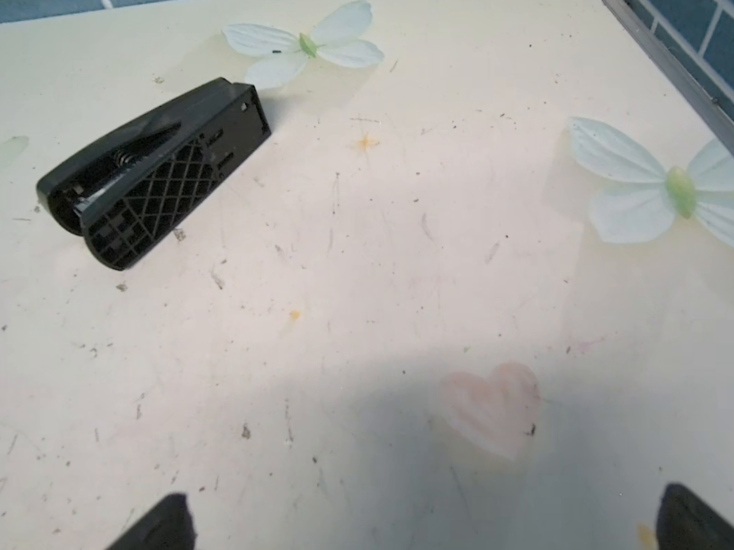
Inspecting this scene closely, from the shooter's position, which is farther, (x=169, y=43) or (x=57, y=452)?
(x=169, y=43)

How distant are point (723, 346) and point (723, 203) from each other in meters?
0.074

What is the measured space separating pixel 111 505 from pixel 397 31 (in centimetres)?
29.4

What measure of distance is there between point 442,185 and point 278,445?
0.133m

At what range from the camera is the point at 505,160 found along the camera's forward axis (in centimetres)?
23.4

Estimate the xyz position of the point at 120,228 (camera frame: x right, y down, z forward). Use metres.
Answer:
(-0.106, -0.020, 0.214)

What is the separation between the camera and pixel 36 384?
7.76 inches

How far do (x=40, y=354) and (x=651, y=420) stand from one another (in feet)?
0.771

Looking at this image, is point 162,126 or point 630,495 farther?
point 162,126

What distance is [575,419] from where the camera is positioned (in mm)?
163

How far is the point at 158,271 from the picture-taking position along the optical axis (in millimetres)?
220

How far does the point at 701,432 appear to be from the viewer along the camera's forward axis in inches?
6.10

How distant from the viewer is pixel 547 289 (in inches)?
7.54

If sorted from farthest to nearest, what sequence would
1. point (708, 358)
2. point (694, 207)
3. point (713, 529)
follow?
point (694, 207)
point (708, 358)
point (713, 529)

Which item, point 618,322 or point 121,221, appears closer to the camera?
point 618,322

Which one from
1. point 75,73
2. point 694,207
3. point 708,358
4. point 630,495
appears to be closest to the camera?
point 630,495

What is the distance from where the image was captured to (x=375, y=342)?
7.38 inches

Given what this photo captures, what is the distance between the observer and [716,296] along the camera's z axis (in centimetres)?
18.2

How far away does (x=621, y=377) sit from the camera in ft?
0.554

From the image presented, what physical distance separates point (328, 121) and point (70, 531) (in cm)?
20.2

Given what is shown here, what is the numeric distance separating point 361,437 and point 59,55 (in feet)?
1.144

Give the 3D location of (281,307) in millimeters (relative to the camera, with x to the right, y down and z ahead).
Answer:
(-34, 12, 201)

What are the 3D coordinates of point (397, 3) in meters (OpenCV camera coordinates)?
(0.025, -0.193, 0.339)
